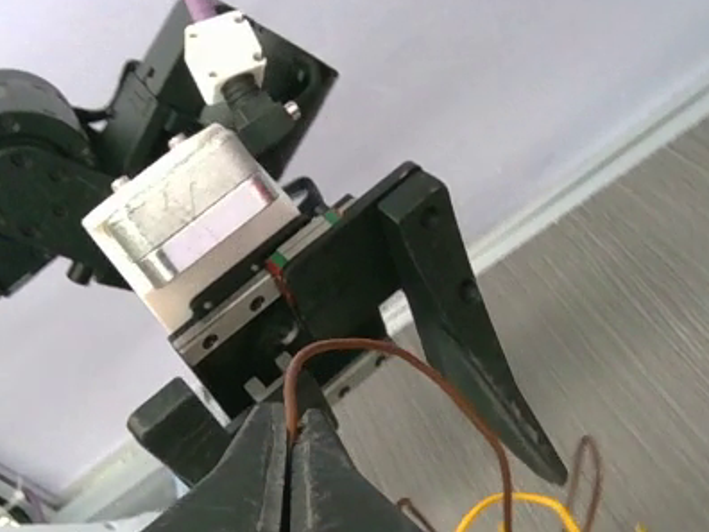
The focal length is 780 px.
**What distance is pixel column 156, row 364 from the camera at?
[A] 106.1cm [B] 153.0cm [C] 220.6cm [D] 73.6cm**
D

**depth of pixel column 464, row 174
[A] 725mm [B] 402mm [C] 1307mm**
A

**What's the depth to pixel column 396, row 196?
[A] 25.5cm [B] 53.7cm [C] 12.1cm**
A

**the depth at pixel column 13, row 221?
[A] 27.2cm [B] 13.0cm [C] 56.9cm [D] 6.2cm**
A

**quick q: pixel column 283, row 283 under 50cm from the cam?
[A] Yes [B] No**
A

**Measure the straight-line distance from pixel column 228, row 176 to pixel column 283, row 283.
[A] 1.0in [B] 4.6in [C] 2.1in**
C

